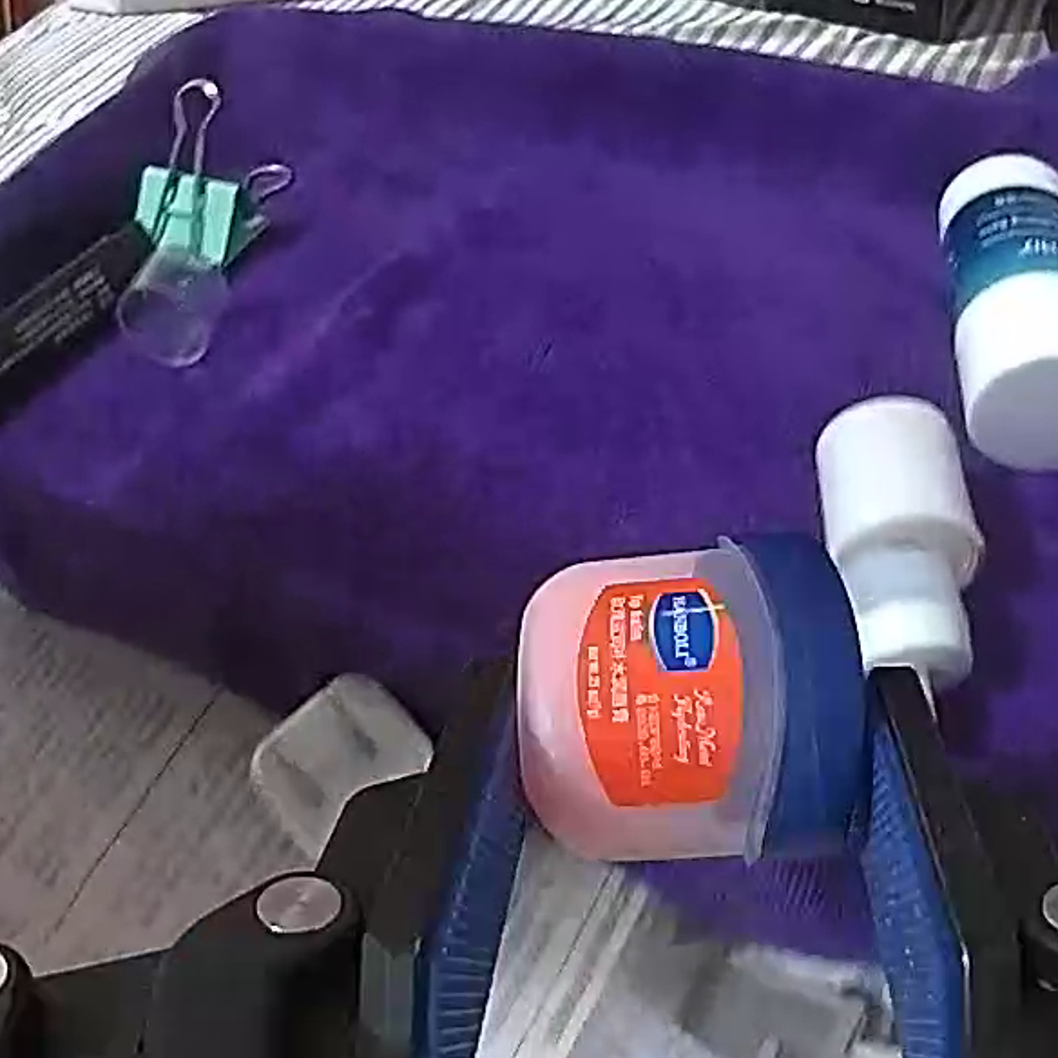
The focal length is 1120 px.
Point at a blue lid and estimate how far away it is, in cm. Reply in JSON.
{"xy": [827, 703], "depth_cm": 10.8}
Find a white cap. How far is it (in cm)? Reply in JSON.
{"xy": [897, 508], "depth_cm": 19.8}
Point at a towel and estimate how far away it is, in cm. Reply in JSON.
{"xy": [555, 303], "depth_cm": 28.2}
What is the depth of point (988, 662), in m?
0.204
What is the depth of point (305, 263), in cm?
30.0
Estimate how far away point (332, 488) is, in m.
0.241
